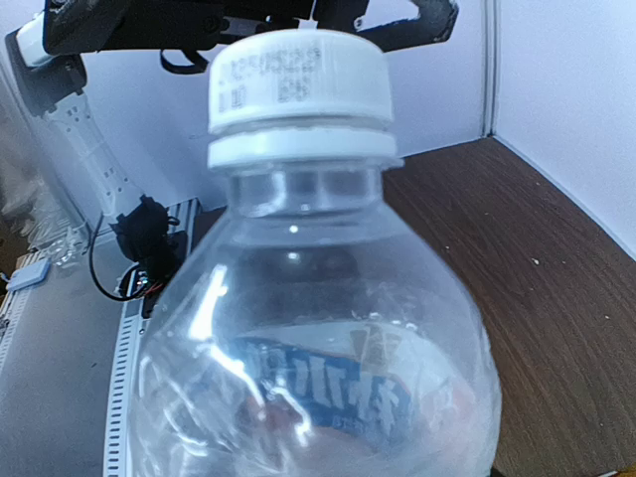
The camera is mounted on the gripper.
Question: Need the closer of the surface at <470, 44> and the surface at <115, 303> to the camera.
Answer: surface at <115, 303>

Question: Find the depth of the surface at <519, 324>. Answer in millimetres.
Answer: 367

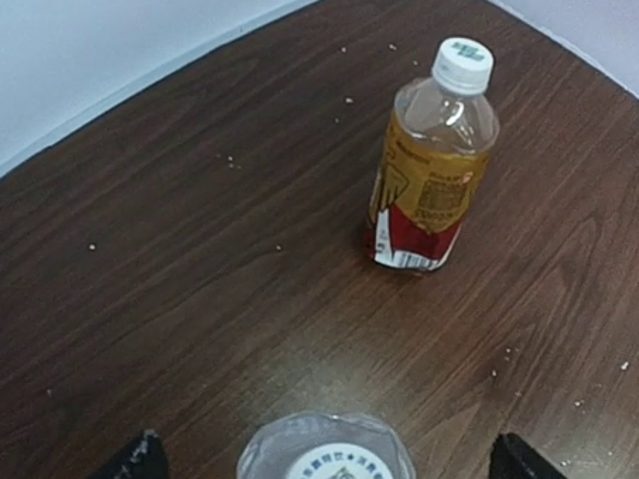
Question: Need the closer of the surface at <226, 393> and the surface at <37, 45> to the camera.
Answer: surface at <226, 393>

Question: Find the depth of the surface at <228, 214>. Answer in millimetres.
Answer: 386

